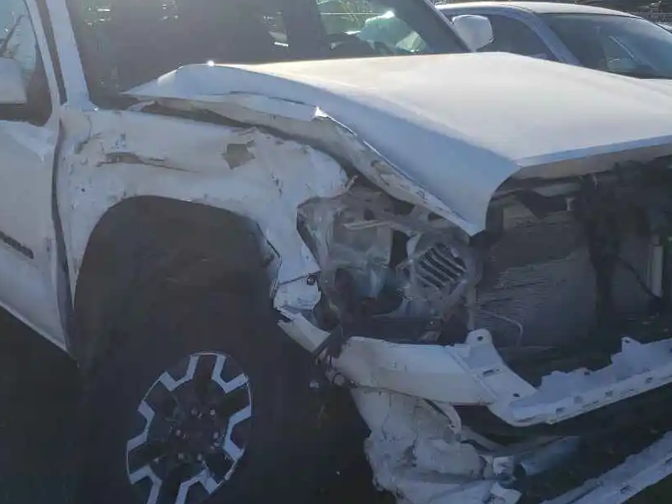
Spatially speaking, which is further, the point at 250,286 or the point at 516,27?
the point at 516,27

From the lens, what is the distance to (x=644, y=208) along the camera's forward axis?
3.50 meters

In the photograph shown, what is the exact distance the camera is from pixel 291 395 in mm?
3218

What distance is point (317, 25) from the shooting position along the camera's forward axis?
15.3ft

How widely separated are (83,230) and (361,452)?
4.11 feet

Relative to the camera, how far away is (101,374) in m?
3.52

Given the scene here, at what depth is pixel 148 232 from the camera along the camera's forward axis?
3.58 meters

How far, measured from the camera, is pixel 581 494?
2950 millimetres

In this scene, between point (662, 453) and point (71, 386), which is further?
point (71, 386)

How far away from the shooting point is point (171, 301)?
3429mm

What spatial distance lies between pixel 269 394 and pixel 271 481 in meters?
0.26

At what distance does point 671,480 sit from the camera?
430 cm

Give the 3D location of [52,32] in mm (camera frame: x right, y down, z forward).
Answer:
(-1060, -820, 4133)

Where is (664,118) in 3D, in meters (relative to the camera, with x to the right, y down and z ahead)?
(1.07, -0.44, 3.64)

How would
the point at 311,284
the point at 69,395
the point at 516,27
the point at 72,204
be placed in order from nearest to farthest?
the point at 311,284, the point at 72,204, the point at 69,395, the point at 516,27

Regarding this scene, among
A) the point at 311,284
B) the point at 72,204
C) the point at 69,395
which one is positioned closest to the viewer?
the point at 311,284

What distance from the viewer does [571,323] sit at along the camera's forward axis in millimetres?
3506

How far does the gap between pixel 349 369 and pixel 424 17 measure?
258 cm

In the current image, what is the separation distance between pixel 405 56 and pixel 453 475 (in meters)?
2.05

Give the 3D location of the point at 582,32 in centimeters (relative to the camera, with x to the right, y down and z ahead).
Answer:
(190, -169, 860)

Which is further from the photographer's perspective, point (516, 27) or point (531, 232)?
point (516, 27)

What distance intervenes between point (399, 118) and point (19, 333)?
3492mm

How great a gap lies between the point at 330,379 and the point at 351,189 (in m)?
0.52
